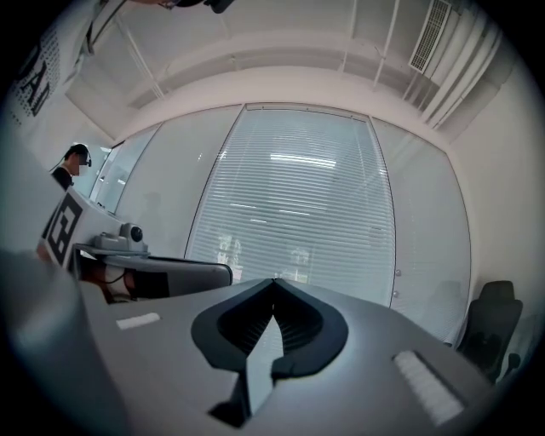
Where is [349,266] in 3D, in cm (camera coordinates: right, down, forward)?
(36.4, 24.4, 54.1)

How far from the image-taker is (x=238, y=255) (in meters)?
0.595

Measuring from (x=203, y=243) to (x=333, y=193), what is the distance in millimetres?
745

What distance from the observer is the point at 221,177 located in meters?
0.734

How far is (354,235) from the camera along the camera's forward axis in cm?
58.0

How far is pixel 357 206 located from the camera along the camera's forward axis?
62.0cm

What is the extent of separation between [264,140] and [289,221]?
0.581 metres

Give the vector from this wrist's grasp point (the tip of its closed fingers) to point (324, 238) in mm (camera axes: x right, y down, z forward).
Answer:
(254, 61, 483)

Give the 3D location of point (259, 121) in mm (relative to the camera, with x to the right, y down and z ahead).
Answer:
(-108, -722, 858)

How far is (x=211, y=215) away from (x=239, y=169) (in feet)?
1.043

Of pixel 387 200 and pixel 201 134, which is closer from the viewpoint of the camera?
pixel 387 200

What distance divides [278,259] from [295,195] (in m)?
0.333

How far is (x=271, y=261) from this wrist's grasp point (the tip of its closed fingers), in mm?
499

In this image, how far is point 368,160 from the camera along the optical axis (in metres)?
0.691

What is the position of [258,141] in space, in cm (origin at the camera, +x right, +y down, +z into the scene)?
(-10.0, -49.4, 79.4)

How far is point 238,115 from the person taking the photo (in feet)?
2.932

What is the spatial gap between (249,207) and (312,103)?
102.2 centimetres

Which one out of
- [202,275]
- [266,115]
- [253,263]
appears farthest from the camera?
[266,115]

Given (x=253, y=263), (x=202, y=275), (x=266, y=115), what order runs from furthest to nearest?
(x=266, y=115), (x=253, y=263), (x=202, y=275)

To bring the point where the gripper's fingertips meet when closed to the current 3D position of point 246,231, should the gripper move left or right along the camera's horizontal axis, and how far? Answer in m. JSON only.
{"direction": "left", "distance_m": 0.127}

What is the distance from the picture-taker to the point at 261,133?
0.817 meters

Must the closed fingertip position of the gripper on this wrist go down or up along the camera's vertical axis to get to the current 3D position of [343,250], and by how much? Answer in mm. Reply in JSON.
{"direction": "down", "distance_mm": 118}

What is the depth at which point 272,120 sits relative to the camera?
85.2cm

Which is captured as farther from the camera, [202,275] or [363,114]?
[363,114]

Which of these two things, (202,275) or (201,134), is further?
(201,134)

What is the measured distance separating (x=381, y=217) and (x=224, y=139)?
1133 mm

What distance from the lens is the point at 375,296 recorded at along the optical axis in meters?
0.479
